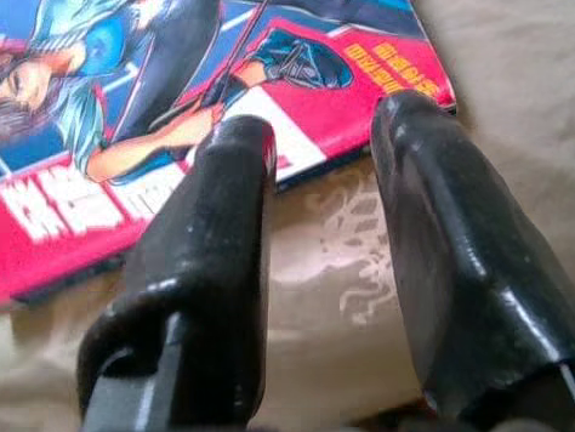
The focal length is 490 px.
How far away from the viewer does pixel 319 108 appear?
0.598ft

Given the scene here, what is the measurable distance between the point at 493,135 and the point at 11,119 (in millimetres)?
207

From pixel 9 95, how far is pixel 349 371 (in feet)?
0.641

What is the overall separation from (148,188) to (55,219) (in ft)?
0.144

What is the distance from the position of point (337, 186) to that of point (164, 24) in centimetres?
10.7

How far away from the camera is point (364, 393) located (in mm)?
189

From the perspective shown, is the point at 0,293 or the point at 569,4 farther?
the point at 0,293

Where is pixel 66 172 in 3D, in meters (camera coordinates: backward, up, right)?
(-0.210, 0.018, -0.094)

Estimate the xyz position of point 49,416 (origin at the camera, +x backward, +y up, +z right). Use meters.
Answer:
(-0.210, -0.083, -0.098)

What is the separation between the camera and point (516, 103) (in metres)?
0.166

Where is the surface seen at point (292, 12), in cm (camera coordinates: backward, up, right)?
(-19.3, 8.3, 0.2)

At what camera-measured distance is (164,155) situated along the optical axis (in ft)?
0.648

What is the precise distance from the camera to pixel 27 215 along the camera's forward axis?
211 millimetres

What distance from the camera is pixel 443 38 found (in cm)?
17.8

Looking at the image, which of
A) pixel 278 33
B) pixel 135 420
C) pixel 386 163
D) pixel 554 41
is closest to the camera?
pixel 135 420

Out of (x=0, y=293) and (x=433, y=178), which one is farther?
(x=0, y=293)

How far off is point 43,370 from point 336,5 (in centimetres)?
19.0

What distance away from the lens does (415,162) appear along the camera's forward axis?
7.2 centimetres

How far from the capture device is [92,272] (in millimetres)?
201

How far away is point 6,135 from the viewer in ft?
0.729

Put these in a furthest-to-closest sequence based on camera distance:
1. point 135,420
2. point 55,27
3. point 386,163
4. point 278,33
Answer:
point 55,27 → point 278,33 → point 386,163 → point 135,420

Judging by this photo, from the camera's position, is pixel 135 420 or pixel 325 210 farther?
pixel 325 210

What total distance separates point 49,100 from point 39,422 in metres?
0.138
